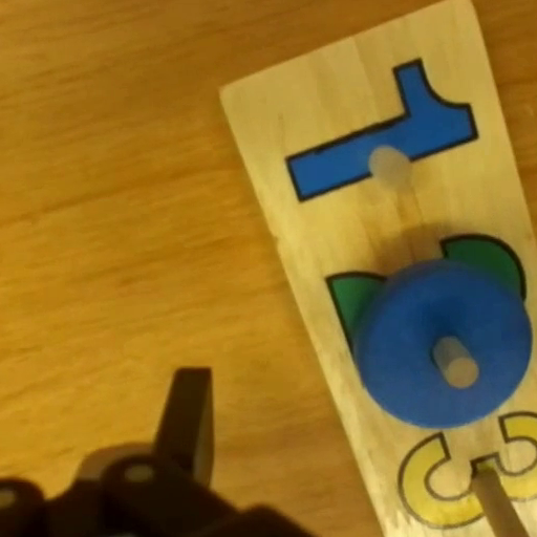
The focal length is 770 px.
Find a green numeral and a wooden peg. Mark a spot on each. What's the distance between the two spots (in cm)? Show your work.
Green numeral: pixel (488, 262), depth ≈ 16.7 cm
Wooden peg: pixel (455, 363), depth ≈ 15.2 cm
Gap in the image plane ≈ 2.3 cm
Depth gap = 16.7 - 15.2 = 1.5 cm
Total distance = sqrt(gap in the image plane^2 + depth gap^2) = sqrt(2.3^2 + 1.5^2) = 2.7 cm
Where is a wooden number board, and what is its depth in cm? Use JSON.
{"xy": [325, 233], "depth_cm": 16.3}
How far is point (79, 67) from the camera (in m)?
0.157
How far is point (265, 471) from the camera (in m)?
0.187
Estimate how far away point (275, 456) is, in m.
0.185
